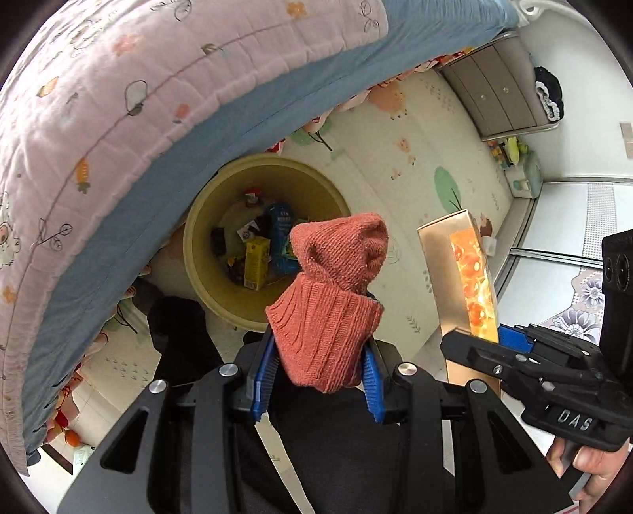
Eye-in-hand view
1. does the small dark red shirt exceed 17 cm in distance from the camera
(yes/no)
Not in frame.
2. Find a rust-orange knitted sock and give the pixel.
[332, 301]
